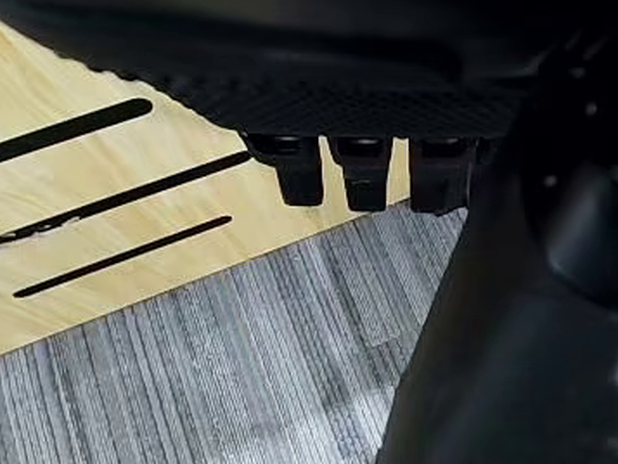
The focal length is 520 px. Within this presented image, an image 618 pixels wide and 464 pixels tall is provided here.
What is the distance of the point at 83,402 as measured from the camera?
2.283 feet

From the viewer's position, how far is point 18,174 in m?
0.360

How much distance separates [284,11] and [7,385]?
0.788 metres

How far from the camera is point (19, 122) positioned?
320 mm

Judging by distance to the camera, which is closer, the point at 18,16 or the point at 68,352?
the point at 18,16

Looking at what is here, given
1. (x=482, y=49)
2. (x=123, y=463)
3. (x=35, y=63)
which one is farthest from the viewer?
(x=123, y=463)

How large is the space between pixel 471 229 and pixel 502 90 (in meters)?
0.017

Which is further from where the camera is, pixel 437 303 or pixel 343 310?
pixel 343 310

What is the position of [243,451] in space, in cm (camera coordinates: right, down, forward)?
(-7.7, 26.4, 64.0)

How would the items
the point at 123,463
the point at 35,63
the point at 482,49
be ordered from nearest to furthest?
the point at 482,49, the point at 35,63, the point at 123,463

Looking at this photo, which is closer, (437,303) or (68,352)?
(437,303)

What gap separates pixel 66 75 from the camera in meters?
0.301

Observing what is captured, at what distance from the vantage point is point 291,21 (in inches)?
2.14

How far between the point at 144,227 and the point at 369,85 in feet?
1.432

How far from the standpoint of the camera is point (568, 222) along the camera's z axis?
0.161 feet

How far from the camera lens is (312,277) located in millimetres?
696

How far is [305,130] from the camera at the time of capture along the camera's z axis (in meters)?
0.087

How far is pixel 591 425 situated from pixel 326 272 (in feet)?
2.105

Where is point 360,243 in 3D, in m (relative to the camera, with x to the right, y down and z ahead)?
(0.070, 0.016, 0.700)

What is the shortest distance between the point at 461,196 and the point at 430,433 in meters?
0.100

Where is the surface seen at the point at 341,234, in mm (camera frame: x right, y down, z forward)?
(46, 5, 708)

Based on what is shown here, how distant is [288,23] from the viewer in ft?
0.179

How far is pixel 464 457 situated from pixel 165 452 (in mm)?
664
